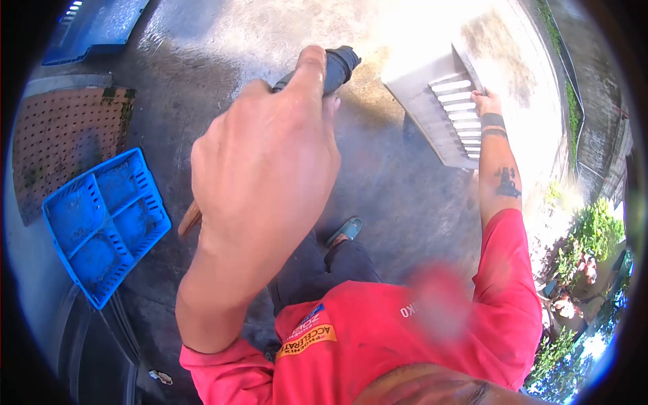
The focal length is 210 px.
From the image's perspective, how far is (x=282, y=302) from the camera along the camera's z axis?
0.51 meters

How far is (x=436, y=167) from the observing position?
1250mm

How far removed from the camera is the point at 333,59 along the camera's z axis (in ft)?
0.43

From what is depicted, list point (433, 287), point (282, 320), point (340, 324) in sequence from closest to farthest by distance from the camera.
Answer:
1. point (340, 324)
2. point (282, 320)
3. point (433, 287)

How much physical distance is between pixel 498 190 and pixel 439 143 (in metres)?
0.51

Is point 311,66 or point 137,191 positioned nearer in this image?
point 311,66

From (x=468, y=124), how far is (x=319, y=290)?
0.67 meters

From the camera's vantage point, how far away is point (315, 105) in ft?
0.31

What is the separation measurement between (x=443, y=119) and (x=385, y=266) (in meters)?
1.17

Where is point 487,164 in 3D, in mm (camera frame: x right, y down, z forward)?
(297, -70, 282)

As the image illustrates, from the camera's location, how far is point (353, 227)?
122.7cm

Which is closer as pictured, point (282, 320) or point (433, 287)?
point (282, 320)

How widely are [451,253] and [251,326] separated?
1.86 m

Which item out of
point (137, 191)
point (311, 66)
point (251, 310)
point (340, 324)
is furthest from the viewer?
point (251, 310)

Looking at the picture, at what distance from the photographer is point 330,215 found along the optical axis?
46.52 inches

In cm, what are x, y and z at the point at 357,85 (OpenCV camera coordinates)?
(17.2, -57.0, 88.6)

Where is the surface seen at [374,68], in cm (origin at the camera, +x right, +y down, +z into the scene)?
(25.9, -66.9, 85.1)

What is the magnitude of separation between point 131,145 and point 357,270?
1229 millimetres

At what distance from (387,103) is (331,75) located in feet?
3.33

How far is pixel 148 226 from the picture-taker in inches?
32.98

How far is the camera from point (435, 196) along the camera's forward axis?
134.2 centimetres

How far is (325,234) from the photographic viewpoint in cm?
122.2

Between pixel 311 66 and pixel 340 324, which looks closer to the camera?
pixel 311 66
